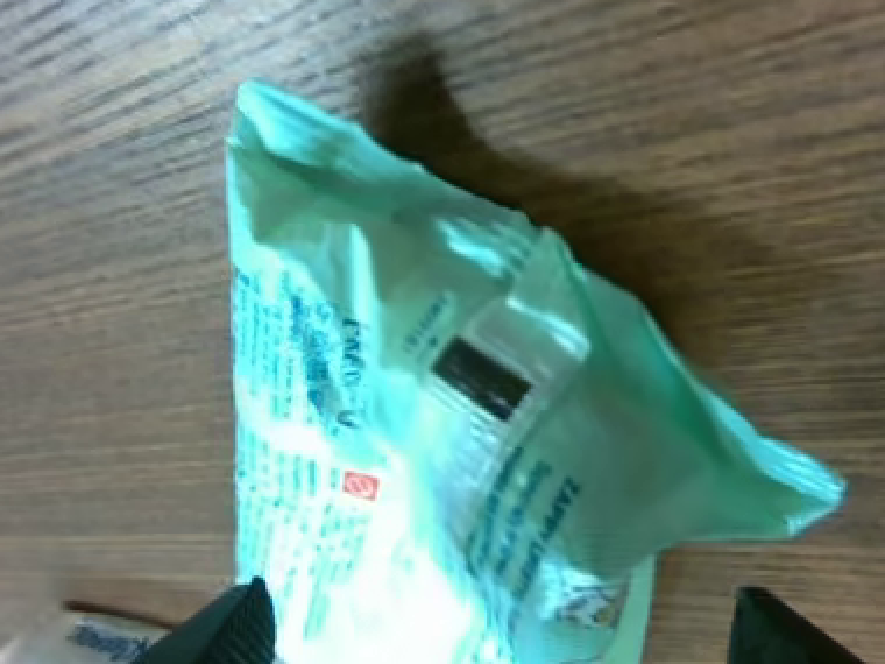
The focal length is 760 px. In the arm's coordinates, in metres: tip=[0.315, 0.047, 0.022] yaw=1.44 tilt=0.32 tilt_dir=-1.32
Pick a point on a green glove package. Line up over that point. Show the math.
Green glove package: pixel (494, 443)
Spot straight below the gripper: (498, 623)
Gap right in the image ≈ -0.002 m
Gap up in the image ≈ 0.025 m
Image right, in the arm's axes = (cos(yaw), sin(yaw)) = (cos(1.44), sin(1.44)) = (0.130, 0.991)
Image up, in the arm's axes = (-sin(yaw), cos(yaw)) = (-0.991, 0.130)
Move = gap right × image right + gap up × image up = -0.002 × (0.130, 0.991) + 0.025 × (-0.991, 0.130) = (-0.025, 0.001) m
Target = tip + move = (0.315, 0.047) + (-0.025, 0.001) = (0.290, 0.048) m
Distance to move = √((-0.025)² + 0.001²) = 0.025 m
Lined up already (within 0.02 m)? 0.025 ≥ 0.02, so no
